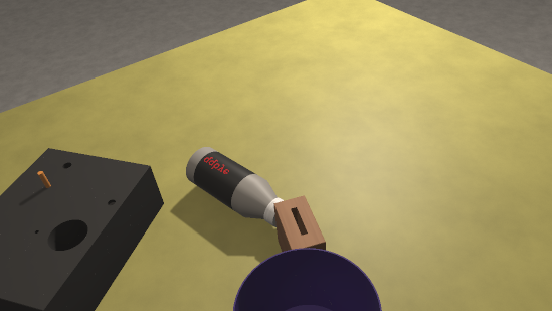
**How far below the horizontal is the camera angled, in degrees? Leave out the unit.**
42

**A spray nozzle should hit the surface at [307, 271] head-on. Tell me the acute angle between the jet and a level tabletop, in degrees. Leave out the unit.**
8

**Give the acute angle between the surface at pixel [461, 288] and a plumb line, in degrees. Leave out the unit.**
90

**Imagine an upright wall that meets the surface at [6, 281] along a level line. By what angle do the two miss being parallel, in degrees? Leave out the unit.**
90

